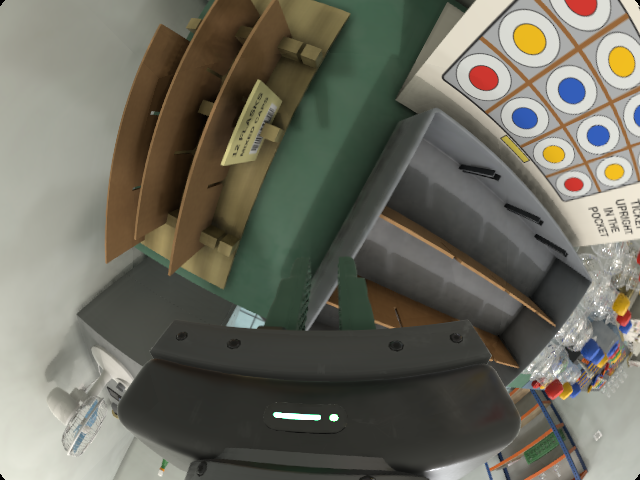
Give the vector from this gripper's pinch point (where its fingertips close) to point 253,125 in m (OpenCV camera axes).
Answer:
(-0.066, -0.128, 0.039)

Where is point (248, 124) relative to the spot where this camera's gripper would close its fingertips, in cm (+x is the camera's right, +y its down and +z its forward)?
(-6.7, -12.3, 2.6)

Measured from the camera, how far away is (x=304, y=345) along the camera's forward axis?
68mm

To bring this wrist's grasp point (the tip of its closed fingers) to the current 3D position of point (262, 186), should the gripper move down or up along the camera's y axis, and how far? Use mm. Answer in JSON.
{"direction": "up", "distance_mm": 87}

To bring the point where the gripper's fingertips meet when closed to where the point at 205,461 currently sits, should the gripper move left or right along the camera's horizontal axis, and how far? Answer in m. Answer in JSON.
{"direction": "left", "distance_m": 0.026}

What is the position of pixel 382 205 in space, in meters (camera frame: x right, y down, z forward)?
(0.050, -0.027, 0.184)

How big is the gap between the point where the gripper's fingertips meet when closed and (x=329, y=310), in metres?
0.202

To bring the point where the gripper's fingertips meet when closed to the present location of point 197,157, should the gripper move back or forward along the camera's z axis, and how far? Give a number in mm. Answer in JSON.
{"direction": "forward", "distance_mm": 20}

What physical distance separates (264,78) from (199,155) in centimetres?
12.0

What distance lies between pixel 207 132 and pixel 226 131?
0.039m

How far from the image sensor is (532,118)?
0.150m

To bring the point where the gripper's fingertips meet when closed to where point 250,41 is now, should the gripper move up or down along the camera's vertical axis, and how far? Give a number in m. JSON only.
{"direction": "up", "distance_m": 0.187}

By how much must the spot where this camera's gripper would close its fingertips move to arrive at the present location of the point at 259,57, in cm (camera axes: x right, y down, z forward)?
(-6.2, -19.7, 1.6)

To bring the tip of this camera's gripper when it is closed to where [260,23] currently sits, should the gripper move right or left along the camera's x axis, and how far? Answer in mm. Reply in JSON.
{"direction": "left", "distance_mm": 53}

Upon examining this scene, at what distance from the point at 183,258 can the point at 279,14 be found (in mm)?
282

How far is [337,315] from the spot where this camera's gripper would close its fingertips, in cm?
21.0

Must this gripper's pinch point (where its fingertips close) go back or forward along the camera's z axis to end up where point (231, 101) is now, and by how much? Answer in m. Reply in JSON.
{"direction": "forward", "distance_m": 0.022}

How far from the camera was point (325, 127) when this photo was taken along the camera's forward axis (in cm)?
25.9

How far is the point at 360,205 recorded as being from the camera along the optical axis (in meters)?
0.251

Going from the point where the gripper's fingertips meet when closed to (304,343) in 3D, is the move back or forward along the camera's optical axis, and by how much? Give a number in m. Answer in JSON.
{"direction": "back", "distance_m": 0.094}
